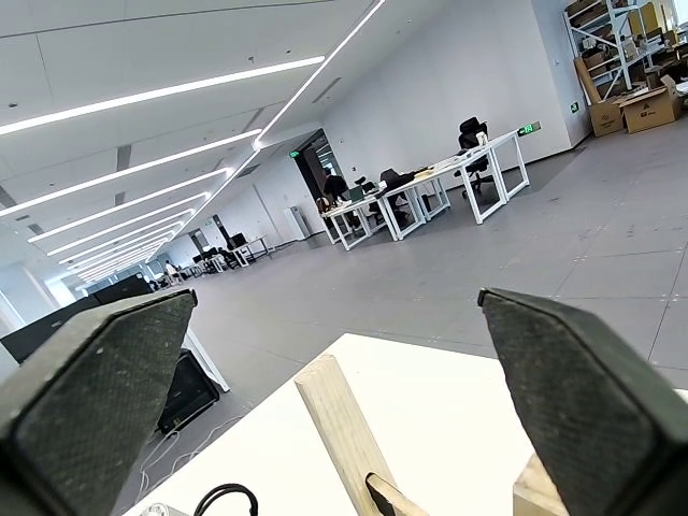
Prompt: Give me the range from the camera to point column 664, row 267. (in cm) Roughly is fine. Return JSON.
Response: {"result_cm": 157}

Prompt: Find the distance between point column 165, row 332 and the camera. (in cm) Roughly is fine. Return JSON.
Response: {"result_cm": 8}

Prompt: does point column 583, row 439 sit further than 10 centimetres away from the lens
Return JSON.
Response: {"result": false}

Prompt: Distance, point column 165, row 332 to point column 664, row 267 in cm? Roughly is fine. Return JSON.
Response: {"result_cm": 220}

